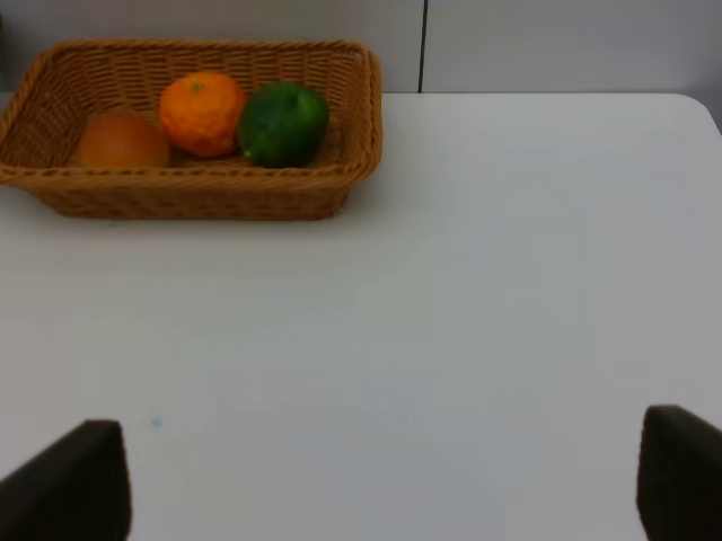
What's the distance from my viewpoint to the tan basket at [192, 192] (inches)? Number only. 20.1
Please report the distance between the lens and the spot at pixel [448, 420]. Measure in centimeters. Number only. 42.7
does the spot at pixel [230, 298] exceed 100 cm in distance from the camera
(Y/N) N
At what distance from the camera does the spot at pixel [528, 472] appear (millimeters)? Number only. 404
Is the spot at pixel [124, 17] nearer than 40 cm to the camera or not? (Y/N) N
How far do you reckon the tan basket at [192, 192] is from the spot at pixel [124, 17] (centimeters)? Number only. 22.3
